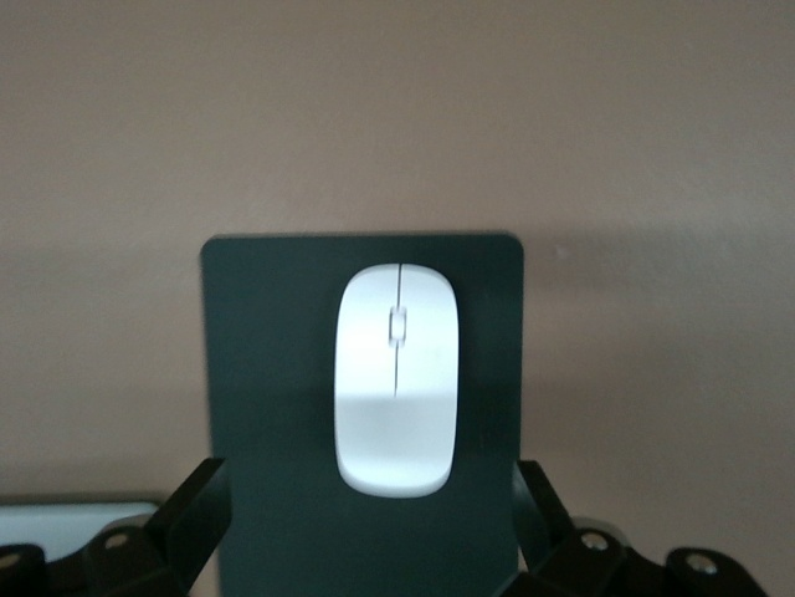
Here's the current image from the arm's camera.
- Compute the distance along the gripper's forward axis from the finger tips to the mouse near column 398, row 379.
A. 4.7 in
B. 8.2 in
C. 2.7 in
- C. 2.7 in
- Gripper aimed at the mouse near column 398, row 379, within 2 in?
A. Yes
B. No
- A. Yes
